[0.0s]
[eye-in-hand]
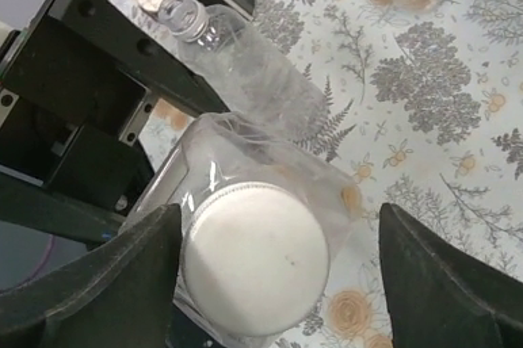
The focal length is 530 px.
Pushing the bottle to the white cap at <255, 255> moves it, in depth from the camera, closer
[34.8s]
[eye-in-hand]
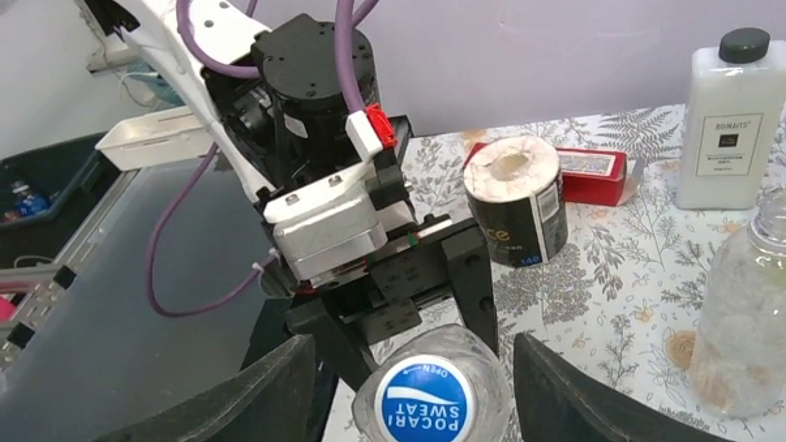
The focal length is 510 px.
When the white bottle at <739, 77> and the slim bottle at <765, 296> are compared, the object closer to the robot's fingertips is the slim bottle.
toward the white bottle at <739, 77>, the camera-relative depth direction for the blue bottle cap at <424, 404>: farther
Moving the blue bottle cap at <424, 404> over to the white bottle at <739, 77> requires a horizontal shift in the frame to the right.
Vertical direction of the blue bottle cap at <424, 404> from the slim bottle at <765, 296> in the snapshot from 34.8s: down
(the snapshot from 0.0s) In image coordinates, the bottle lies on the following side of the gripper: left.
